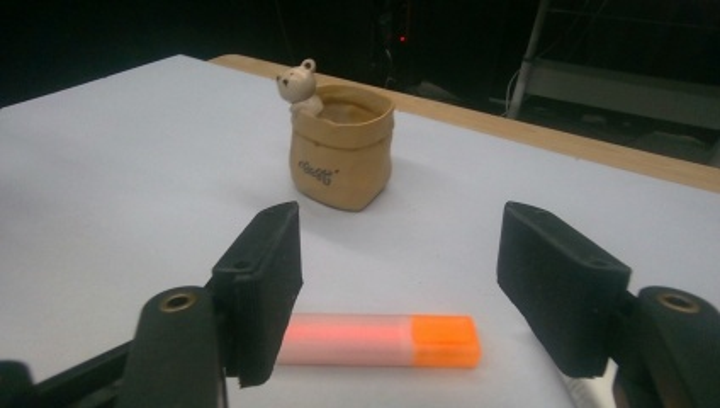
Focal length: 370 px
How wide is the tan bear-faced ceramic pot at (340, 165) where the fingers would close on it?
about 7.6 cm
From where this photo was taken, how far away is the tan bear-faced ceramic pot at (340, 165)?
about 26.7 cm
